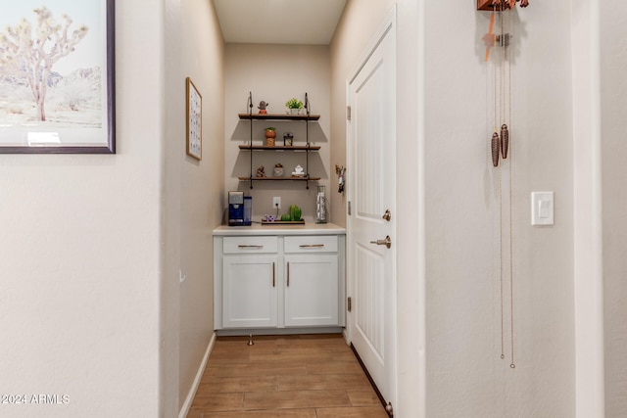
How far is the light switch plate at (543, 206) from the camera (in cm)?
136.6
